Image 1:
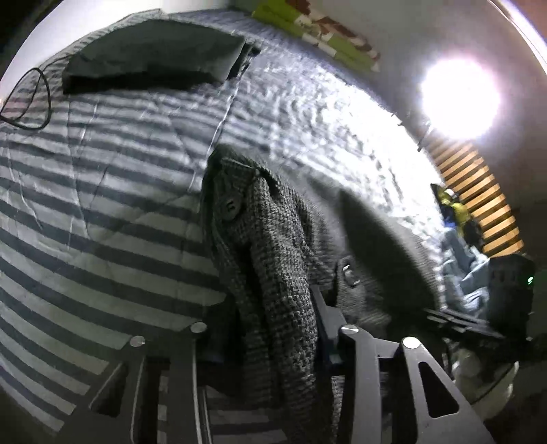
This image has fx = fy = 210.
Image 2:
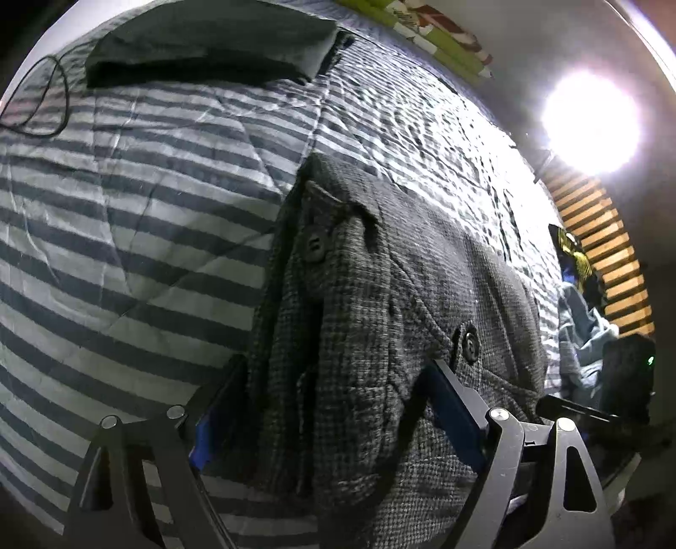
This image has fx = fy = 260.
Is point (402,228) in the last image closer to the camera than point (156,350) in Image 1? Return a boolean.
False
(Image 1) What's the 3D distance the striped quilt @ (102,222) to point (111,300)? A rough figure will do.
~6 cm.
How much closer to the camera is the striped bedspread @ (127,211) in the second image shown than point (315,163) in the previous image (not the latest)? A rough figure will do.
16 cm.
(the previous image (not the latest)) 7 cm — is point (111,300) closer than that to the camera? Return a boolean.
False
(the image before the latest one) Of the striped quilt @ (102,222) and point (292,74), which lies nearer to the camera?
The striped quilt @ (102,222).
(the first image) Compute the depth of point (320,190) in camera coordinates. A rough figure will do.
~17 cm.
